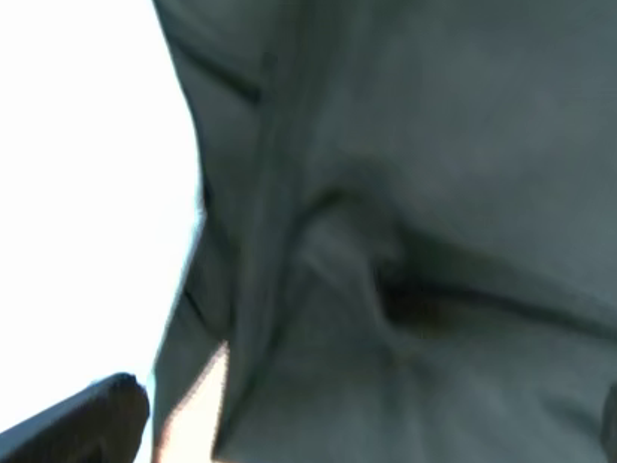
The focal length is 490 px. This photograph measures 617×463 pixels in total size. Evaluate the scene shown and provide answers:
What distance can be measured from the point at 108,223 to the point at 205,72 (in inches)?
2.68

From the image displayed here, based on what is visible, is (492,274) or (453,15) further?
(492,274)

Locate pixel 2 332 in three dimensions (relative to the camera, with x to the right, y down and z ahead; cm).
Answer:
(-12.2, 4.1, 21.3)

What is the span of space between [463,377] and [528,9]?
149 mm

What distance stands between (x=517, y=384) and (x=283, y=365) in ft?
0.34

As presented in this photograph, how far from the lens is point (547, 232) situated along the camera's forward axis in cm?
18.1

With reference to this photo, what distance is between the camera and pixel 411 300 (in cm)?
19.9

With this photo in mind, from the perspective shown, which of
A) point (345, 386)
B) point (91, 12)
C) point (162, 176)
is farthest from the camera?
point (345, 386)

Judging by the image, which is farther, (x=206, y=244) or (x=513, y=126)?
(x=206, y=244)

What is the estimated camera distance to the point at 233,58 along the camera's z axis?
0.565ft

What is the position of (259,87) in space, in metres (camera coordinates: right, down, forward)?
(-0.017, -0.052, 0.177)

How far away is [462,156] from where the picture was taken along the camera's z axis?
0.589ft

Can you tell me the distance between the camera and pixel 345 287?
20.2 cm

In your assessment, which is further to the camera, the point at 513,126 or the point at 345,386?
the point at 345,386

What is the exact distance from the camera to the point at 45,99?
0.589ft

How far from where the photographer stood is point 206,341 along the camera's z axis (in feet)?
0.68

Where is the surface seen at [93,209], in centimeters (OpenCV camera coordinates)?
(-7.9, -0.8, 19.3)

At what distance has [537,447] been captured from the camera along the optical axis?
8.16 inches

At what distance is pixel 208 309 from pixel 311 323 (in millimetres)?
42

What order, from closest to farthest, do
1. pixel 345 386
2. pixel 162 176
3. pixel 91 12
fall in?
pixel 91 12, pixel 162 176, pixel 345 386

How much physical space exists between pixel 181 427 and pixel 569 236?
0.19 m

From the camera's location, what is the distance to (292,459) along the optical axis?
0.23 meters

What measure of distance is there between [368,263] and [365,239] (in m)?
0.01
